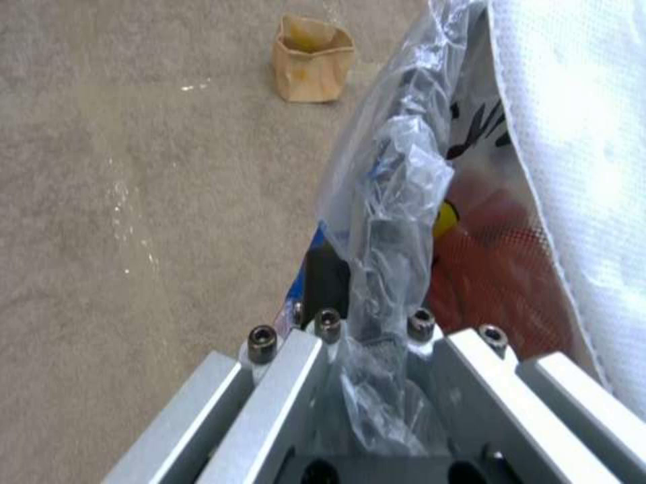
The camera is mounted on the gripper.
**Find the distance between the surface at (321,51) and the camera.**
Measured from the camera, the surface at (321,51) is 67.6 cm away.

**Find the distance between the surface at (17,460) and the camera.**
Measured from the camera, the surface at (17,460) is 32.8 cm away.

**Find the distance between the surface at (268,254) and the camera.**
Measured from the camera, the surface at (268,254) is 51.9 cm away.

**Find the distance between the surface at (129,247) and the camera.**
Measured from the camera, the surface at (129,247) is 44.2 cm away.

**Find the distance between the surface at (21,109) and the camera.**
Measured from the camera, the surface at (21,109) is 45.4 cm away.

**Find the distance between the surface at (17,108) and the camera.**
Measured from the camera, the surface at (17,108) is 45.1 cm away.

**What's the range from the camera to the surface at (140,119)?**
The picture puts the surface at (140,119) at a depth of 51.9 cm.

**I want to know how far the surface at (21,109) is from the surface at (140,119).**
The distance separating the surface at (21,109) and the surface at (140,119) is roughly 14.6 cm.

